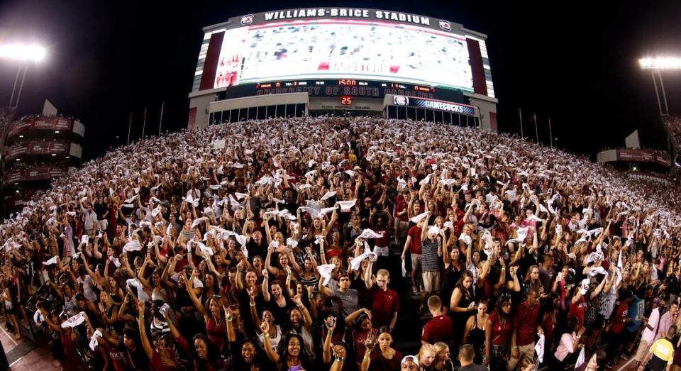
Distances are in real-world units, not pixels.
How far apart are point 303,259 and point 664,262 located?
33.3 ft

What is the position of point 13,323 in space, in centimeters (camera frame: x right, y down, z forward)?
(-705, 297, 901)

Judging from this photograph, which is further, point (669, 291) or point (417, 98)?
point (417, 98)

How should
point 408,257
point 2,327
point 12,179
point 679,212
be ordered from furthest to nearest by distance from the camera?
1. point 12,179
2. point 679,212
3. point 2,327
4. point 408,257

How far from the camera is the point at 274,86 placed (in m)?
36.8

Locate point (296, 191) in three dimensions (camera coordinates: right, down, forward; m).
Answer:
(-1.16, 0.15, 10.91)

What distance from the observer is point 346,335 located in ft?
18.0

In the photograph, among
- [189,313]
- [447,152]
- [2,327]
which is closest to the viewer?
[189,313]

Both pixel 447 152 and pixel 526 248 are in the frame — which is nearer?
pixel 526 248

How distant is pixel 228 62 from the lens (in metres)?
40.0

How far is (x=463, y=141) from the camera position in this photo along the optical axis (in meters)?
20.0

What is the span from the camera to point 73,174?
21562 millimetres

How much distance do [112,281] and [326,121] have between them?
1921cm

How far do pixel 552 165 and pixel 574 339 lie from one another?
13.9 m

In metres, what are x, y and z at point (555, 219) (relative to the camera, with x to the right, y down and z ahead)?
(4.92, 0.78, 9.54)

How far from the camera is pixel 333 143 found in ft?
56.4

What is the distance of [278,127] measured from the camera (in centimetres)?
2425

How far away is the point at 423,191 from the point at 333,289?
15.5ft

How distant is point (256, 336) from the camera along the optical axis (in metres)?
5.70

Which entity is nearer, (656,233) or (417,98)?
(656,233)

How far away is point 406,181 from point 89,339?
803 cm

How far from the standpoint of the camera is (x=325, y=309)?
5758 mm

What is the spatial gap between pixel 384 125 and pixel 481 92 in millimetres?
18998
